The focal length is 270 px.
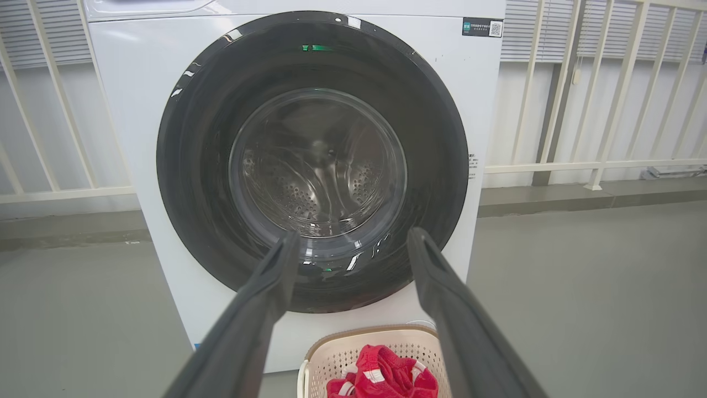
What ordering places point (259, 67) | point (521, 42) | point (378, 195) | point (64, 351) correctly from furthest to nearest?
point (521, 42), point (64, 351), point (378, 195), point (259, 67)

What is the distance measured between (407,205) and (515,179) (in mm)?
1615

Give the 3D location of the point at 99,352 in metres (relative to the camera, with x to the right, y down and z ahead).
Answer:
(-0.724, 0.391, 0.722)

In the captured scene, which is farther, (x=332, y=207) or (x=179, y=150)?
(x=332, y=207)

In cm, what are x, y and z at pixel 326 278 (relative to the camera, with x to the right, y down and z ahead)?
(-5.4, 12.2, 51.2)

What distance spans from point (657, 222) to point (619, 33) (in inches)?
39.33

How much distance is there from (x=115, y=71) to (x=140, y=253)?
1.112 meters

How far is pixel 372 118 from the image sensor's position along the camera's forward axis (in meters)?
0.439

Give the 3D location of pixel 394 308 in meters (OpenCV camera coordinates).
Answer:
(0.086, 0.208, 0.597)

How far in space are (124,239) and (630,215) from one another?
2.662m

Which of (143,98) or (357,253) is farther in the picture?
(357,253)

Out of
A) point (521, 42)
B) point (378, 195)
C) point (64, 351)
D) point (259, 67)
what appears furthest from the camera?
point (521, 42)

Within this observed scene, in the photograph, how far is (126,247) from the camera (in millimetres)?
1251

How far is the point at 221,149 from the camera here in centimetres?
42.2

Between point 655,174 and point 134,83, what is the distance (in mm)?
2664

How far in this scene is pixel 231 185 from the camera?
0.464 metres

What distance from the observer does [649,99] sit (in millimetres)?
1423

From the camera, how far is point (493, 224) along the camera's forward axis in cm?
141.4

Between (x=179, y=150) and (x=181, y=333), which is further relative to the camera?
(x=181, y=333)

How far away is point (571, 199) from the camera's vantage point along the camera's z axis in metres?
1.517

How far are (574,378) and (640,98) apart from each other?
173.2 centimetres

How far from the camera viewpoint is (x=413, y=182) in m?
0.467

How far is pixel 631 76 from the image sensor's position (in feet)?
4.559
